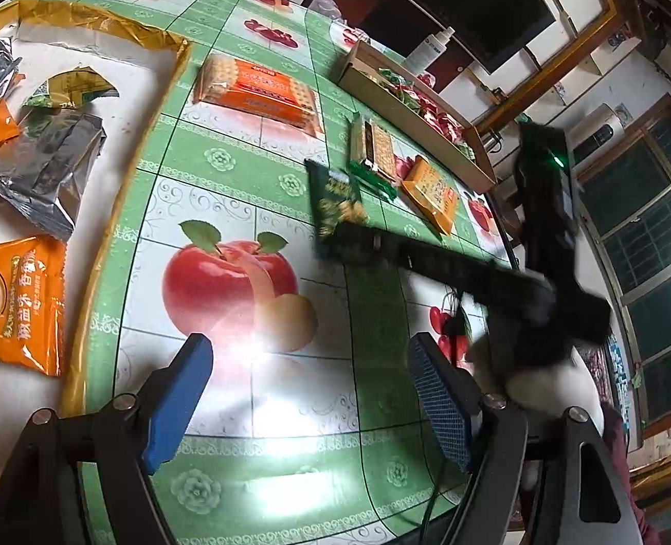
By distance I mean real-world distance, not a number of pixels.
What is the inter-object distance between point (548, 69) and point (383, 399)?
2.607 m

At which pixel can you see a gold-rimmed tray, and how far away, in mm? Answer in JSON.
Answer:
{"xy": [84, 235], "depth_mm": 118}

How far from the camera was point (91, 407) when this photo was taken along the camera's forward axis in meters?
0.096

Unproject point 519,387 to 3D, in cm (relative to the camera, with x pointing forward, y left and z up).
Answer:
(14.7, -10.3, -6.5)

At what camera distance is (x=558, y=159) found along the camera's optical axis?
0.406 ft

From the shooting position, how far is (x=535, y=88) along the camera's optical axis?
1.727m

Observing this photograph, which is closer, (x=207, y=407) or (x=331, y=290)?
(x=207, y=407)

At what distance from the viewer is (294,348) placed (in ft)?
0.567

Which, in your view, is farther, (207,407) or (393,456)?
(393,456)

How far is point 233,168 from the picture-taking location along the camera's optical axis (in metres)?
0.202

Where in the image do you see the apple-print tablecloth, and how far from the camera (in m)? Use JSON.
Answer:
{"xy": [233, 276], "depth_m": 0.168}

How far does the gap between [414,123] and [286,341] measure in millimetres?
364

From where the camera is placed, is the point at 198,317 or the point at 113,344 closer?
the point at 113,344

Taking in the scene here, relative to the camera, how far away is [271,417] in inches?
5.79

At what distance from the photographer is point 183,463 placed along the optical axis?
11.1cm

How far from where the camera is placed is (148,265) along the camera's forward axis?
0.139 metres

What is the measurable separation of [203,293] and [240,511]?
11.3 centimetres

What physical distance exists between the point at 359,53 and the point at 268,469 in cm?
61.8

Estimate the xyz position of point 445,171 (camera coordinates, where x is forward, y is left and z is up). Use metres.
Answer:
(0.452, -0.172, 0.152)
